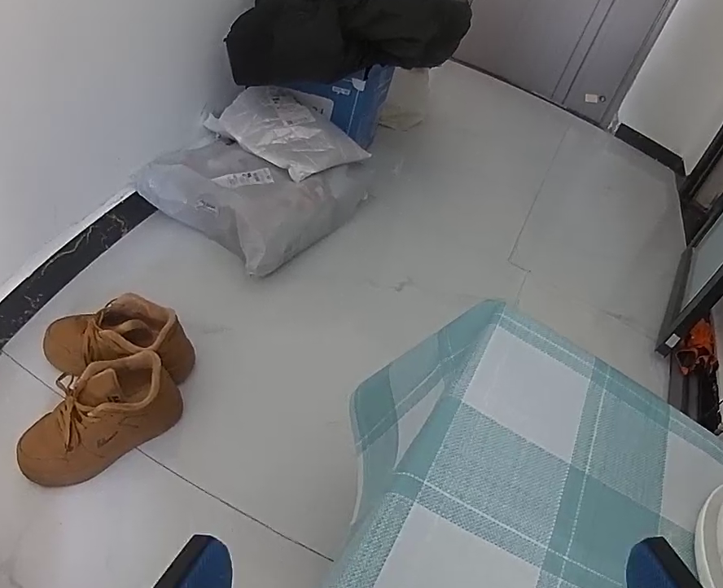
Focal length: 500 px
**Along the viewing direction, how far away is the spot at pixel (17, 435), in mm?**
approx. 617 millimetres

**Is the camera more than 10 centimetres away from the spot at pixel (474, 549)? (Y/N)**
Y

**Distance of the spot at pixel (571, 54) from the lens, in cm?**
approx. 200 centimetres

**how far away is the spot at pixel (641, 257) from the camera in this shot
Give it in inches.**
approx. 52 inches

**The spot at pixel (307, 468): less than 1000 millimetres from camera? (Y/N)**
Y

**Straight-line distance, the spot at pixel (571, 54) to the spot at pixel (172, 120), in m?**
approx. 1.84 metres

